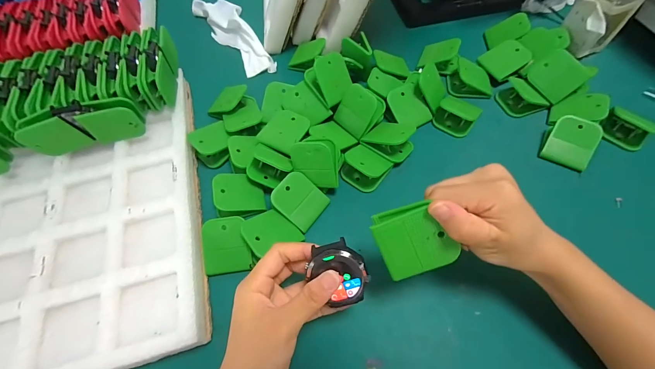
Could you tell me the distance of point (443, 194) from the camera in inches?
8.69

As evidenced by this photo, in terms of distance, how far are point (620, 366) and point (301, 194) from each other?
29.5 centimetres

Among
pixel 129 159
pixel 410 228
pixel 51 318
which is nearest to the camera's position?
pixel 410 228

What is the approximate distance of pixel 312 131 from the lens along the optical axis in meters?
0.355

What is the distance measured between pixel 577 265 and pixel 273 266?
0.225 m

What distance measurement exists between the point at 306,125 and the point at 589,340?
32.5 centimetres

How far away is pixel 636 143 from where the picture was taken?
349 millimetres

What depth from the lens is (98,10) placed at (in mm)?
408

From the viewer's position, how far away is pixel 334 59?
356 mm

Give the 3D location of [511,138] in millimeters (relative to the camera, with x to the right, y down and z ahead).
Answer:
(364, -90, 588)

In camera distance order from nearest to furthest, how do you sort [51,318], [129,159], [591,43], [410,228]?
1. [410,228]
2. [51,318]
3. [129,159]
4. [591,43]

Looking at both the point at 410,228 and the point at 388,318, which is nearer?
the point at 410,228

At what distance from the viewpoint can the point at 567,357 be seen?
25.9 cm

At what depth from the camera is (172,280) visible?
0.275 m

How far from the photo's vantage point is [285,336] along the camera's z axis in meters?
0.204

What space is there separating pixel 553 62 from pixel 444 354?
36.4cm

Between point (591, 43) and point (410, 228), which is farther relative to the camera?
point (591, 43)

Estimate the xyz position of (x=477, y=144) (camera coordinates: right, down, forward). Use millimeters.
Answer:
(319, -85, 634)

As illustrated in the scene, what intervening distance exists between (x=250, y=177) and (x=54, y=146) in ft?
0.746

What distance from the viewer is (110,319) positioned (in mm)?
266

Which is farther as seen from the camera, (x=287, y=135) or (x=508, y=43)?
(x=508, y=43)

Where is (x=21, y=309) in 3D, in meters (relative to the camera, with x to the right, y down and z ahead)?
(-0.274, 0.112, 0.267)

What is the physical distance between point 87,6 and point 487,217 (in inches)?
21.97
